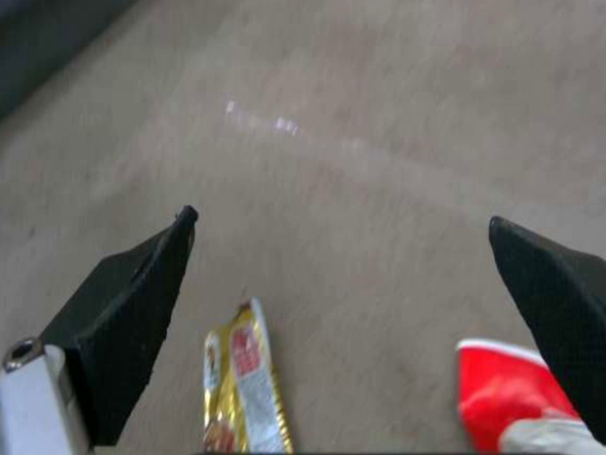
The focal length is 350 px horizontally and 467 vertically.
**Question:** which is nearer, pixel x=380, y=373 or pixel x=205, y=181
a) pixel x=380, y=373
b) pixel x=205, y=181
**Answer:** a) pixel x=380, y=373

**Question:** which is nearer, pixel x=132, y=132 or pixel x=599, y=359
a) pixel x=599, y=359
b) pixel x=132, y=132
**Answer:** a) pixel x=599, y=359

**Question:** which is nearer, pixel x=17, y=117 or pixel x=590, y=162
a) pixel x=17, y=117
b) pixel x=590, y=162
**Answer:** b) pixel x=590, y=162

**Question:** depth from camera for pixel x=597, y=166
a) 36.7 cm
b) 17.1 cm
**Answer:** a) 36.7 cm

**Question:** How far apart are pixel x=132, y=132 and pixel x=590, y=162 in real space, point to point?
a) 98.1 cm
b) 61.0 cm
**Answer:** b) 61.0 cm

